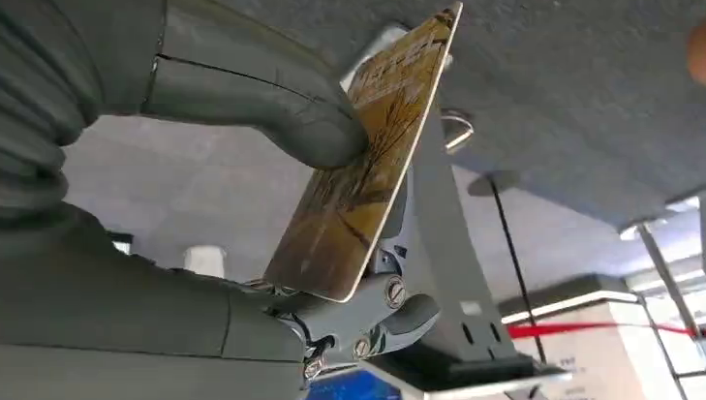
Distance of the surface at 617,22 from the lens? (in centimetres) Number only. 135.1
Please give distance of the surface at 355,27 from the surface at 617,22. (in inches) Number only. 33.8
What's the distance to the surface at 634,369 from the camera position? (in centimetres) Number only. 351.9
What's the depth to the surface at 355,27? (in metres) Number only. 1.253
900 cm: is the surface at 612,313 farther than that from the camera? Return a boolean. false
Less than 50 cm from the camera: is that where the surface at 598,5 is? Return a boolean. false
